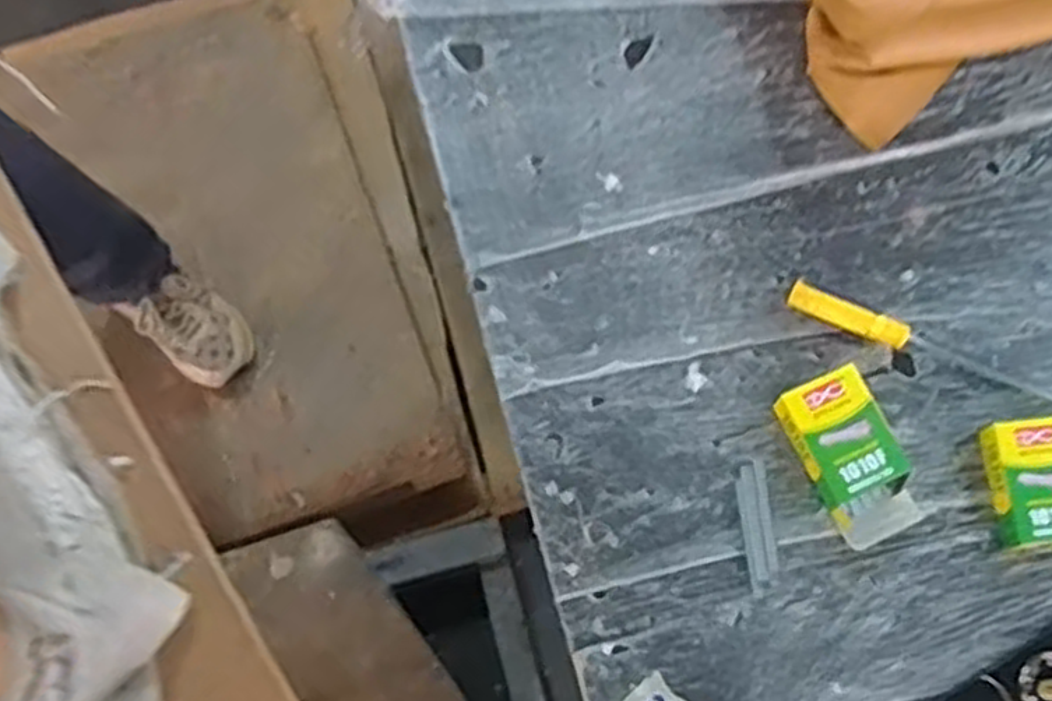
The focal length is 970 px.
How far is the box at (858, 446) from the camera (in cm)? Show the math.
Edges: (810, 380), (894, 538)
True size ≈ 15.9 cm
Apparent size = √((894 - 810)² + (538 - 380)²) = 179 px
Depth = focal length · true size / apparent size = 970 · 15.9 / 179 = 86.2 cm
